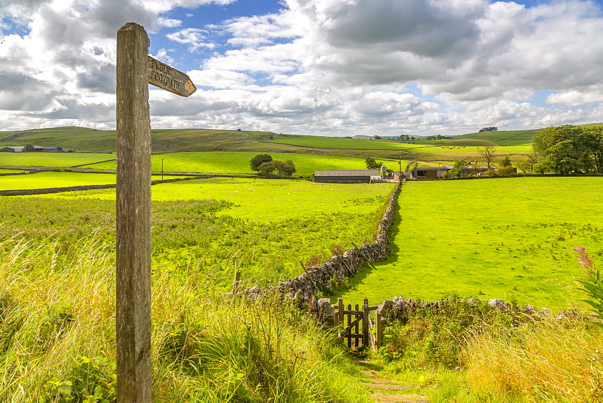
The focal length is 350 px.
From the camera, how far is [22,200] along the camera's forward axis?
38.1m

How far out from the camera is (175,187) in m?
60.6

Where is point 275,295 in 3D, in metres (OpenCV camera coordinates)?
(-0.42, 1.55, 5.85)

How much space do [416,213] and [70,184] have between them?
2176 inches

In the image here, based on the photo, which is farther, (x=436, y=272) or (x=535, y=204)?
(x=535, y=204)

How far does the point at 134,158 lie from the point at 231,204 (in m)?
38.5

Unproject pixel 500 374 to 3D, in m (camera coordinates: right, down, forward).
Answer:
(2.74, 2.38, 4.86)

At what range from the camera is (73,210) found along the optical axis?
105 feet

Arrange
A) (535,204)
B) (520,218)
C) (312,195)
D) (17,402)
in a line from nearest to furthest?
(17,402)
(520,218)
(535,204)
(312,195)

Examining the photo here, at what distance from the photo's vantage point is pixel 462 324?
29.3ft

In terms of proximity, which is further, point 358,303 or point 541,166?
point 541,166

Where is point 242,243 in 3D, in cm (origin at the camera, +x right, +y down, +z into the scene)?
(-357, 254, 2144)

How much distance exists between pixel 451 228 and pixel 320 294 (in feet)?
65.5

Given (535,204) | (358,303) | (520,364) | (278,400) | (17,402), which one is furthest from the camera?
(535,204)

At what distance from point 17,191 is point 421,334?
175ft

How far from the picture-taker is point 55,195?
46844mm

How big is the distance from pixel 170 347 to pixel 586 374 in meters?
4.72

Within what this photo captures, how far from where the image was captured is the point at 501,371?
194 inches

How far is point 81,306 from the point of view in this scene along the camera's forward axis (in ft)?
13.5

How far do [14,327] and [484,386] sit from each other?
5.85 meters

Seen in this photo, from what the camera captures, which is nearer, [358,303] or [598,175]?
[358,303]

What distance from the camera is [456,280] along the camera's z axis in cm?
1678

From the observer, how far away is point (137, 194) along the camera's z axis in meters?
2.83
